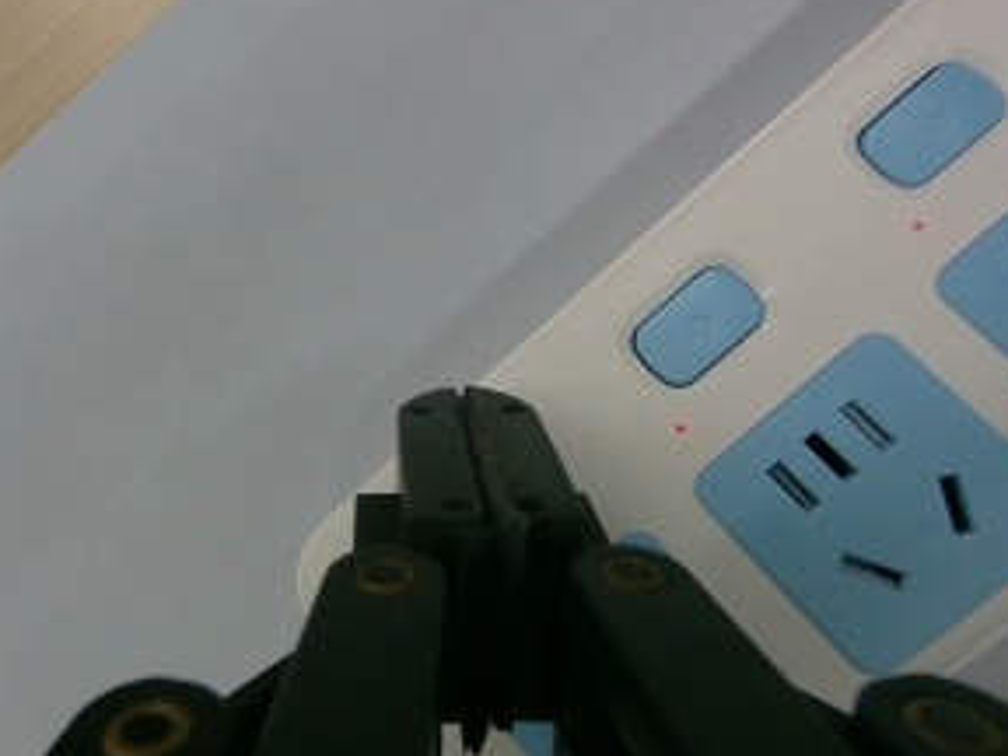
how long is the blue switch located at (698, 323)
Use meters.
0.019 meters
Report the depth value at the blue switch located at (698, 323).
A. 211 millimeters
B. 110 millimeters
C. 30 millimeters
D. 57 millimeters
B
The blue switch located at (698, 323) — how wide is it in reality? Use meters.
0.012 meters
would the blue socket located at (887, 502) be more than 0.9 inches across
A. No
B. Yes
B
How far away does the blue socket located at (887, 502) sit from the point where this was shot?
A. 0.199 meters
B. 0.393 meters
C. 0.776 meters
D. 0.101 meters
D
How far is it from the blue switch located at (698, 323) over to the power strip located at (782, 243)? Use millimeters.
16 millimeters
